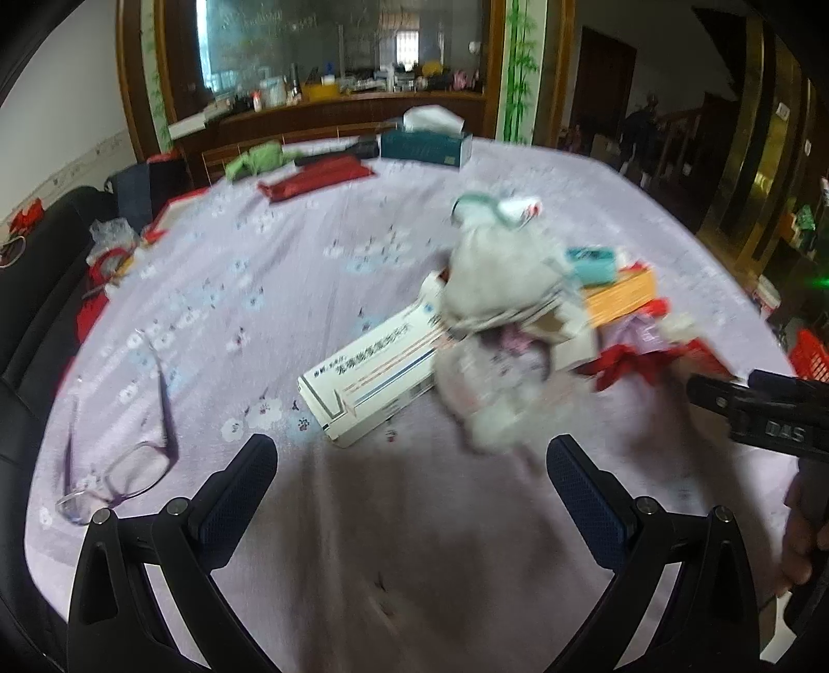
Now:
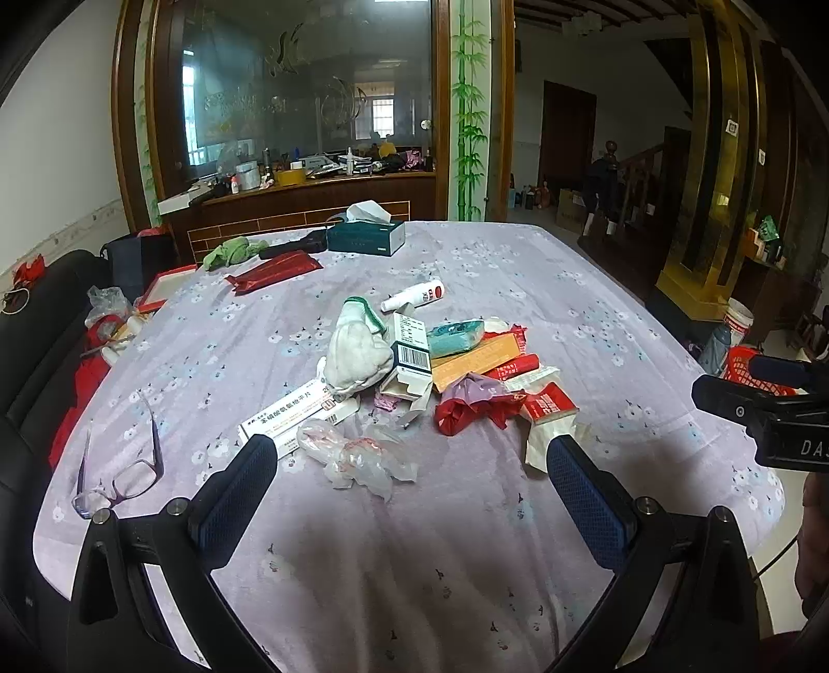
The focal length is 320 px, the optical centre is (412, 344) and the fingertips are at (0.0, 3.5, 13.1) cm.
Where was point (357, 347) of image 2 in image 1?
[515, 260]
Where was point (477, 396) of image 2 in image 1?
[650, 344]
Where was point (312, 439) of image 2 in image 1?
[454, 387]
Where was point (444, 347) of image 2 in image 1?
[585, 276]
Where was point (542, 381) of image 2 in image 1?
[687, 332]
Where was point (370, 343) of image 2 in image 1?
[536, 256]
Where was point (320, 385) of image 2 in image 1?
[424, 315]
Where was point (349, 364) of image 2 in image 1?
[502, 285]
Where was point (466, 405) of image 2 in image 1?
[633, 354]
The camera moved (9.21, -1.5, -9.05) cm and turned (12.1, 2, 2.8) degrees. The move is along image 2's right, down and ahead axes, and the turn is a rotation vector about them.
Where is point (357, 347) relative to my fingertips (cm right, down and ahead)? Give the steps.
Match in image 1: (515, 260)
Lens distortion: small
Corrected for the turn = (515, 260) rotated by (-12.1, -2, -2.8) degrees = (497, 325)
Disparity in x = 497 - 357 = 140 px
Pixels from centre = 497 - 412 = 85 px
Depth = (focal length * move right - pixels from centre * move ahead) / disparity = (320 * 9.21 - 85 * (-9.05)) / 140 = (2947.2 - (-769.25)) / 140 = 3716.45 / 140 = 26.5 cm
Right of the camera = (x - centre x) * depth / focal length = (357 - 412) * 26.5 / 320 = -4.6 cm
Down from the camera = (y - centre y) * depth / focal length = (347 - 344) * 26.5 / 320 = 0.2 cm
Offset = (right, down, depth) - fingertips = (-4.6, 0.2, 26.5) - (0.0, 3.5, 13.1) = (-4.6, -3.3, 13.4) cm
Between the fingers? no
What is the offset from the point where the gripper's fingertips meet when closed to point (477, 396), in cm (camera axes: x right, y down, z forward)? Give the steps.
Match in image 1: (650, 344)
Lens distortion: too large to triangulate
Depth by eye ≈ 25.5 cm
Right of the camera = (x - centre x) * depth / focal length = (477 - 412) * 25.5 / 320 = 5.2 cm
Down from the camera = (y - centre y) * depth / focal length = (396 - 344) * 25.5 / 320 = 4.1 cm
Offset = (right, down, depth) - fingertips = (5.2, 4.1, 25.5) - (0.0, 3.5, 13.1) = (5.2, 0.6, 12.4) cm
Between the fingers? no
